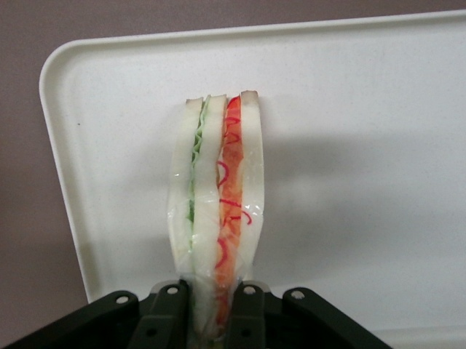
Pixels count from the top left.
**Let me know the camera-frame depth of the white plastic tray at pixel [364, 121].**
8.0 inches

